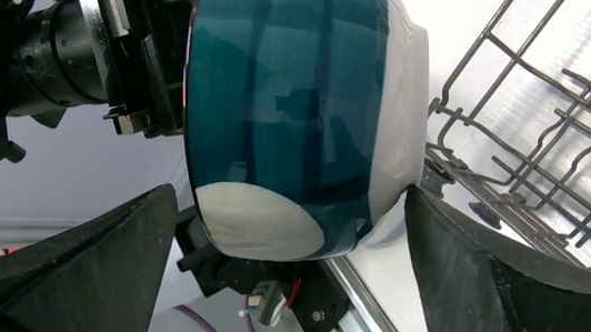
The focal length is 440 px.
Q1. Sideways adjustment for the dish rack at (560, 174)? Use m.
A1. 0.197 m to the right

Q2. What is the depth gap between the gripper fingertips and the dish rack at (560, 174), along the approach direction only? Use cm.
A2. Roughly 11.0 cm

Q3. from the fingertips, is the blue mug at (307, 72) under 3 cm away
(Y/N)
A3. N

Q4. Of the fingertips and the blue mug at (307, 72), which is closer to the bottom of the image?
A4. The fingertips

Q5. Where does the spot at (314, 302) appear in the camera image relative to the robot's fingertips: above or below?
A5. Below

